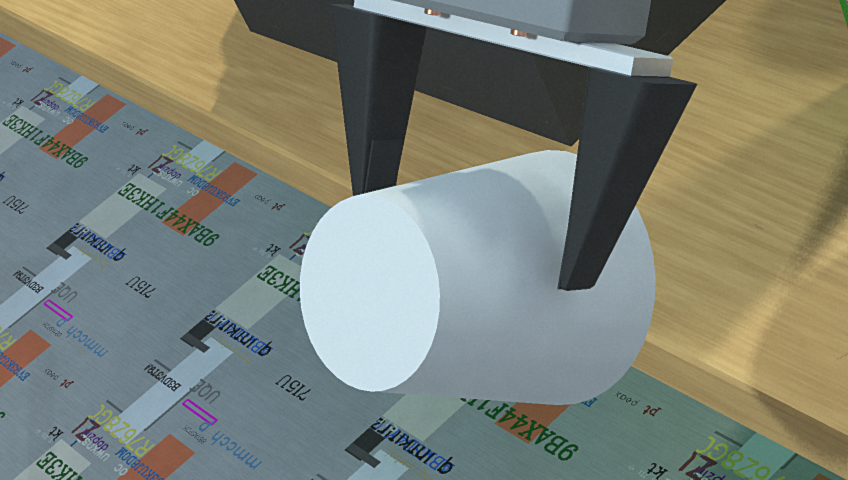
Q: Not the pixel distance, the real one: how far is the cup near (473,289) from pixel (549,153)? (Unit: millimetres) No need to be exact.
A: 80 millimetres
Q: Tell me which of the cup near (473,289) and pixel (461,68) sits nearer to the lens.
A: the cup near (473,289)
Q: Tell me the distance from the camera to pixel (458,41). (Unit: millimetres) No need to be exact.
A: 965 millimetres
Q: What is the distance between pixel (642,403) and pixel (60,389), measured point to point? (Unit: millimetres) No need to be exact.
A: 687 millimetres
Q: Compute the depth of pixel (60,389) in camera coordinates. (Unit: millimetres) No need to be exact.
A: 2229 millimetres
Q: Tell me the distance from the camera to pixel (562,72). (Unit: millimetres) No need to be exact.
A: 937 millimetres
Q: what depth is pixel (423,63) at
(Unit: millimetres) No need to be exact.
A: 1009 millimetres
